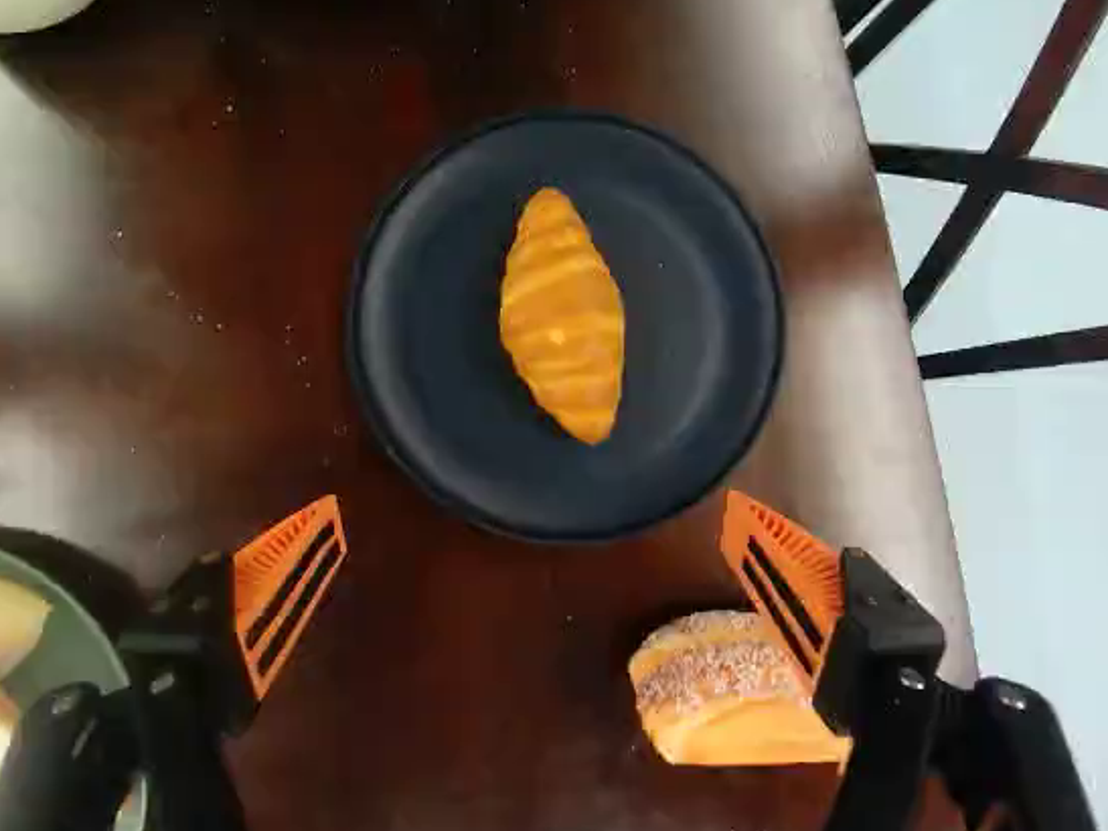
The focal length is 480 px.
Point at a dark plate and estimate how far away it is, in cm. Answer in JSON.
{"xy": [422, 339], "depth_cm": 28.9}
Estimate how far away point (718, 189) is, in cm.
29.3
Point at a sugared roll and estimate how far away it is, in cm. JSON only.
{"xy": [726, 684], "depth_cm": 23.8}
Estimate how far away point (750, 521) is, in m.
0.160
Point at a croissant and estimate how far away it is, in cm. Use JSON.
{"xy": [564, 319], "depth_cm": 25.1}
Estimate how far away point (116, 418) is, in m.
0.281
